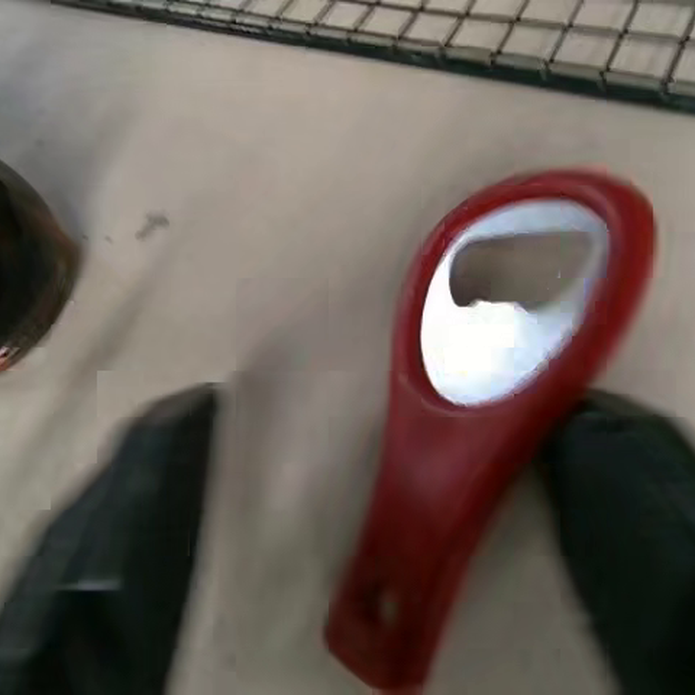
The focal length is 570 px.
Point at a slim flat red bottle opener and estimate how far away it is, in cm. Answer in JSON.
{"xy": [490, 391], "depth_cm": 8.5}
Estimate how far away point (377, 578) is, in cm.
8.7
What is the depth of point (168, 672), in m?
0.076
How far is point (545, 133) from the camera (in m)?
0.121
